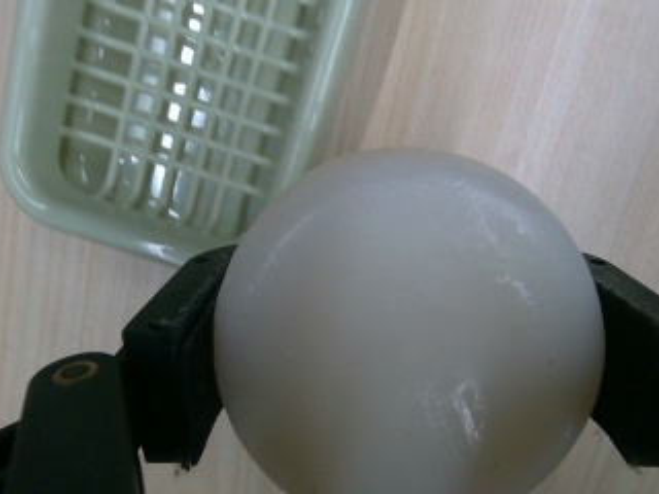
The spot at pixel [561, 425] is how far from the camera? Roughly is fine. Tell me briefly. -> Close to 70 mm.
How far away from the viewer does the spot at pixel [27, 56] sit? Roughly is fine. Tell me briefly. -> Looks like 125 mm.
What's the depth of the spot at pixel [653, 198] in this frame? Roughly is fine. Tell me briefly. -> Approximately 149 mm.
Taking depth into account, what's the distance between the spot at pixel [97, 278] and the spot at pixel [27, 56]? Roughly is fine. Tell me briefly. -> 78 mm or so.
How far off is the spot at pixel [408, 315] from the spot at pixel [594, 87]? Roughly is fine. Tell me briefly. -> roughly 125 mm
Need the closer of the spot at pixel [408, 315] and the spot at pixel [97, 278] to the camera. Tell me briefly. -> The spot at pixel [408, 315] sits closer.
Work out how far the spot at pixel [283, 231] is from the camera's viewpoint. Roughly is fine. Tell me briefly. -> The depth is 71 mm.
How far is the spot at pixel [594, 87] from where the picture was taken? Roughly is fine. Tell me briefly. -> The camera is 143 mm from the spot at pixel [594, 87].
